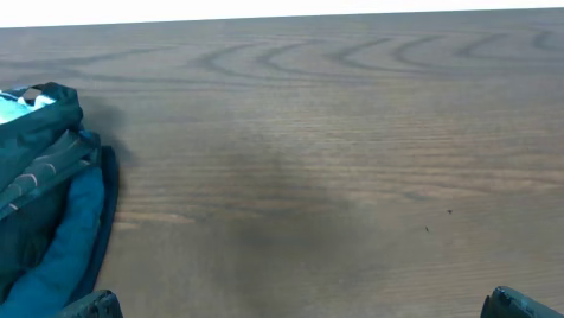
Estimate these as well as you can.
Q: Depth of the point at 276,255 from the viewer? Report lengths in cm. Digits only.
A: 40.5
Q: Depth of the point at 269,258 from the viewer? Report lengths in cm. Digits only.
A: 40.4
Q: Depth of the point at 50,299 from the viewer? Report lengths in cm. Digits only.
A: 32.4
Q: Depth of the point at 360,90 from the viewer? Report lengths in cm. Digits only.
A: 53.7
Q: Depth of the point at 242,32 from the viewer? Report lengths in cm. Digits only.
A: 60.1
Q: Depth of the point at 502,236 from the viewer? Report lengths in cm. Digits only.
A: 41.5
